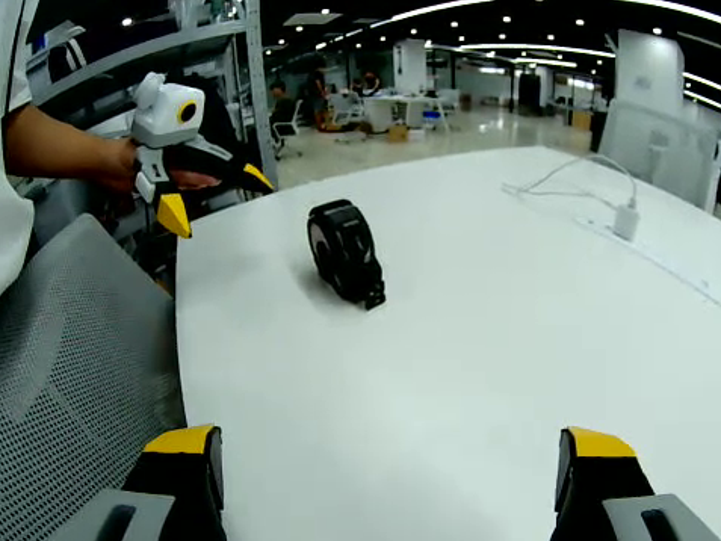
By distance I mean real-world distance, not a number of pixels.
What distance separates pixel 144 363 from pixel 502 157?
781mm

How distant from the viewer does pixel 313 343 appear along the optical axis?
0.26 m

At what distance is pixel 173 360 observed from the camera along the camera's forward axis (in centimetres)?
30.4

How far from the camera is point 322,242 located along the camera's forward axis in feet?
1.05

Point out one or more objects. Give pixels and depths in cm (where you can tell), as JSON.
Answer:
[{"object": "grey mesh chair", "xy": [40, 372]}, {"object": "tape measure", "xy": [345, 251], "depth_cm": 29.6}]

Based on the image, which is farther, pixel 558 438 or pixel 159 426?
pixel 159 426

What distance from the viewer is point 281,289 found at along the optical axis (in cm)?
33.2

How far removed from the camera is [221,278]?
372 mm

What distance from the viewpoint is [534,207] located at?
43.9cm

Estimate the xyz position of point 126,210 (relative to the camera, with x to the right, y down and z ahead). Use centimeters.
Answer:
(-91.4, -22.7, 98.3)

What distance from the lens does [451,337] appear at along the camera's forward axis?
0.25m

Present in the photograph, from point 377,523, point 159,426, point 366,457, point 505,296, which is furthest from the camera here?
point 505,296

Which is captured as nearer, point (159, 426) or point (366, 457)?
point (366, 457)

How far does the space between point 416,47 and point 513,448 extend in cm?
593.8

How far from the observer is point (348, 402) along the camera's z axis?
0.686 feet

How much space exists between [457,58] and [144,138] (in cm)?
602.3

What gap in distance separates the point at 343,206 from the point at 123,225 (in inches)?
42.71

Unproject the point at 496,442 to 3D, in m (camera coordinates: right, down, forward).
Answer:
(0.083, 0.109, 0.168)
